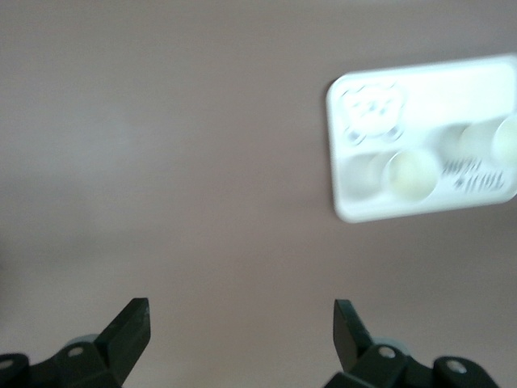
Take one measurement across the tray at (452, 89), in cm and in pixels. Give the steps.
Actual span ≈ 23.0 cm
Edges: (417, 66), (435, 212)
Span in pixels = √((435 − 417)² + (212 − 66)²) = 147 px
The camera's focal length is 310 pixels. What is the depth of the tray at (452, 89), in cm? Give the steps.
Distance = focal length × actual span / span in pixels = 310 × 23.0 / 147 = 48.5 cm
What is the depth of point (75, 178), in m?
0.467
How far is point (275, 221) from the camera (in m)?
0.497
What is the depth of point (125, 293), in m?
0.503
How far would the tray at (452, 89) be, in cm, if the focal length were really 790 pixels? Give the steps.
Distance = focal length × actual span / span in pixels = 790 × 23.0 / 147 = 123.6 cm
